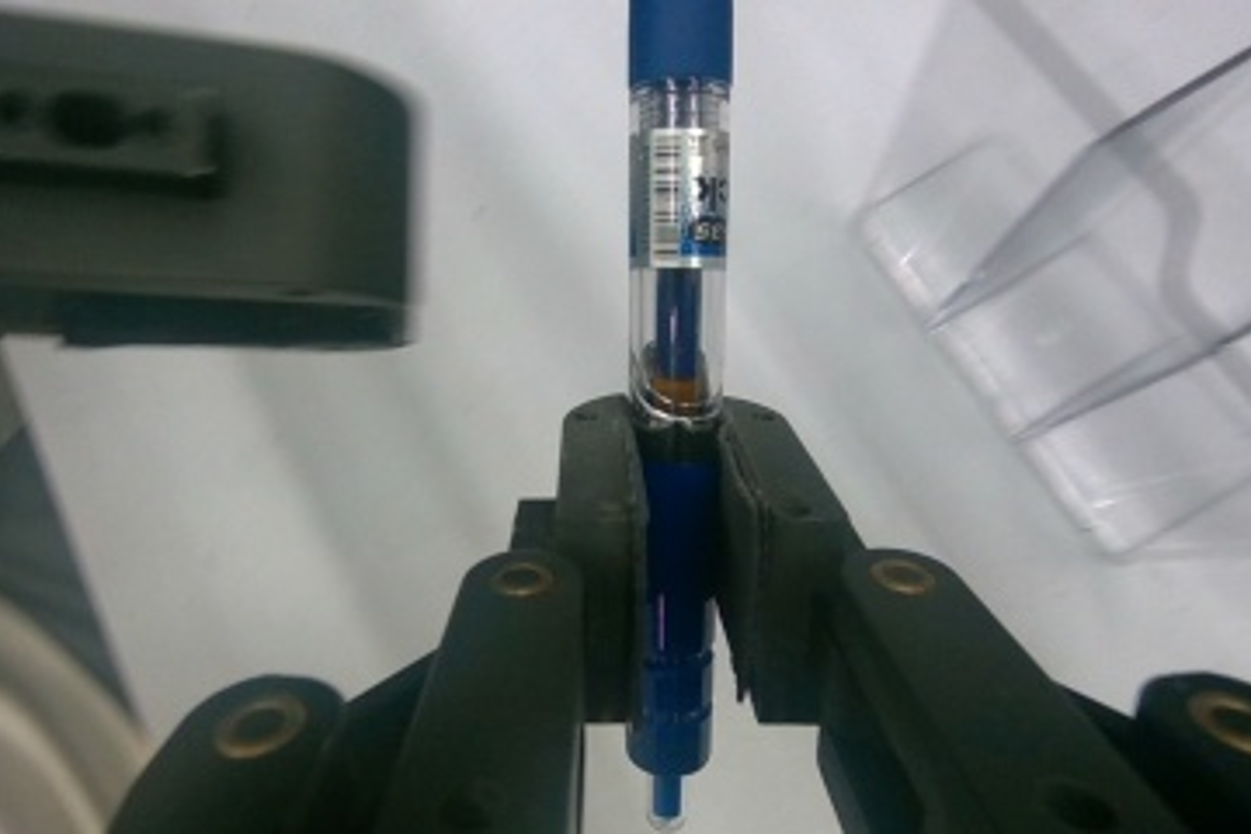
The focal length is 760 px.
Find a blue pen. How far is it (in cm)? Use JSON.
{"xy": [682, 43], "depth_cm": 8.9}
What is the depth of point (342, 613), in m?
0.22
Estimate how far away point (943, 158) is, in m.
0.23
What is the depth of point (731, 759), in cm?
20.2
